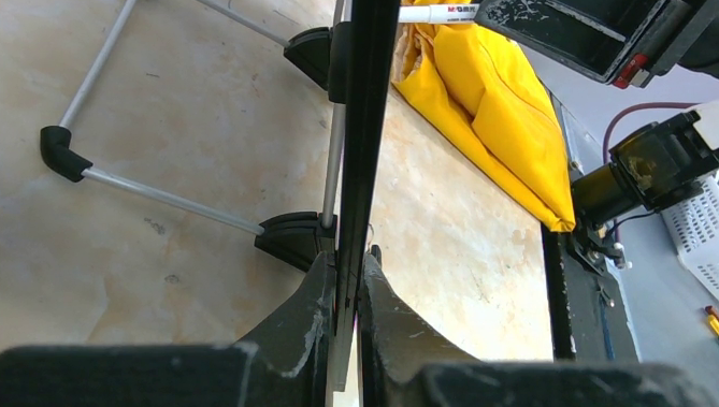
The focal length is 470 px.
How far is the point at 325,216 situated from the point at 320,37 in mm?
138

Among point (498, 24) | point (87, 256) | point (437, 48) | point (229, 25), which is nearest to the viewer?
point (87, 256)

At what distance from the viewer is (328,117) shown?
1.102 ft

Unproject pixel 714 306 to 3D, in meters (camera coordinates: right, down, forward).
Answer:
(0.632, 0.184, 0.836)

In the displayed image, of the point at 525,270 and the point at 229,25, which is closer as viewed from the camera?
the point at 229,25

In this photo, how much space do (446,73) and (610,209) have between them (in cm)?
27.6

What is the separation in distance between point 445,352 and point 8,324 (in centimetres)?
15.2

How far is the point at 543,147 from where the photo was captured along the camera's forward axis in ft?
1.602

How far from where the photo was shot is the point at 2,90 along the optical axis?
188mm

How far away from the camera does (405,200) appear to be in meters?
0.350

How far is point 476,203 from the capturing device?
0.428 meters

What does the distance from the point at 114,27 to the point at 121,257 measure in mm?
133

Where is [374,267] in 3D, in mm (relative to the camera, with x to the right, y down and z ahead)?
(4, 19, 141)

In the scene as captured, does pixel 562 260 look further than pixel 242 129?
Yes

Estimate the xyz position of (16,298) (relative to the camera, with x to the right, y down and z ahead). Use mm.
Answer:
(-120, 33, 157)

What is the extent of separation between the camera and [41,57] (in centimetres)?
20.7

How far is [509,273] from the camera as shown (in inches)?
15.92

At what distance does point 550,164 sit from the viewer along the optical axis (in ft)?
1.612

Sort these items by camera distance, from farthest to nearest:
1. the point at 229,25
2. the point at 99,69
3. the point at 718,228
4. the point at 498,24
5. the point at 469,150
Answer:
1. the point at 718,228
2. the point at 469,150
3. the point at 229,25
4. the point at 498,24
5. the point at 99,69

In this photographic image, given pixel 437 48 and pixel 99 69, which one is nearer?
pixel 99 69

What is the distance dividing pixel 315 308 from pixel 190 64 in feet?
0.704

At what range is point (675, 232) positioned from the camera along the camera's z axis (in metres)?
0.866

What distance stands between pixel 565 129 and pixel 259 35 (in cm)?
58.8
